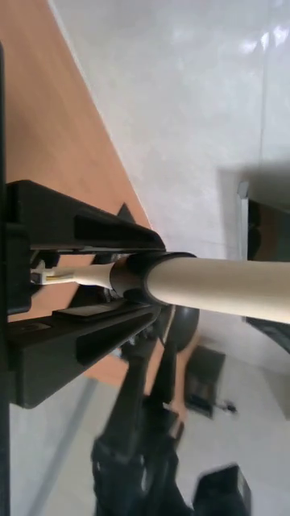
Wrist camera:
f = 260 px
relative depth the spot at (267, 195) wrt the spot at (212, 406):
-2.8 ft
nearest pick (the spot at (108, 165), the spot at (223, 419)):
The spot at (108, 165)
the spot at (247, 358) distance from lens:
5.5 ft
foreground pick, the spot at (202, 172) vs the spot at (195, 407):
The spot at (202, 172)
